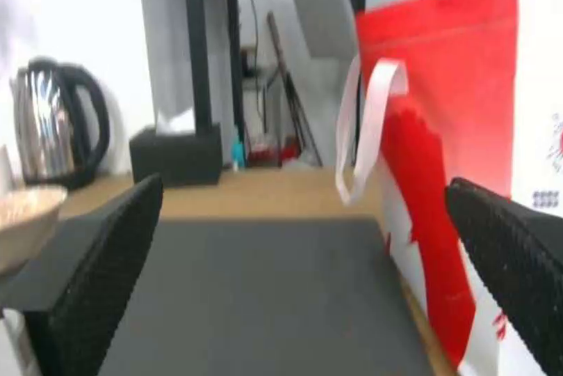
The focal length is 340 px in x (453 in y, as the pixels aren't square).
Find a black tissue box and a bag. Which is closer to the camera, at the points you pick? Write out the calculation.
Black tissue box: pixel (188, 160), depth ≈ 80.8 cm
Bag: pixel (484, 71), depth ≈ 26.7 cm
Compare the depths: 26.7 < 80.8
Closer to the camera: bag
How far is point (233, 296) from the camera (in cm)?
47.0
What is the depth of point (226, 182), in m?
0.843
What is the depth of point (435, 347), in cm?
37.8
